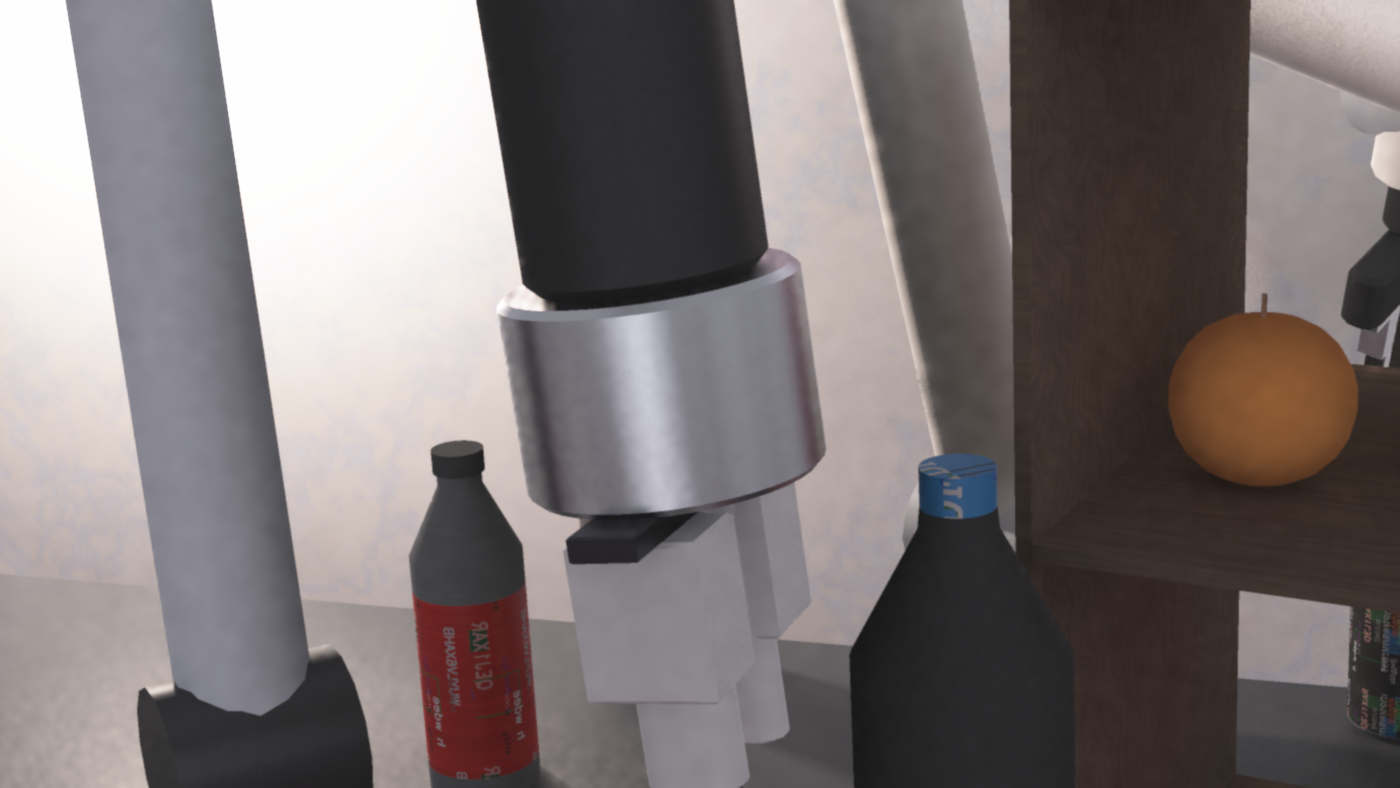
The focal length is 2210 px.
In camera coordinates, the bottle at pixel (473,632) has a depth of 1.25 meters.
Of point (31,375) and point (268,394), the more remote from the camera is point (31,375).
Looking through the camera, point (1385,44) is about 1.31 meters away.
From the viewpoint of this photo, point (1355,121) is 1.41 meters away.
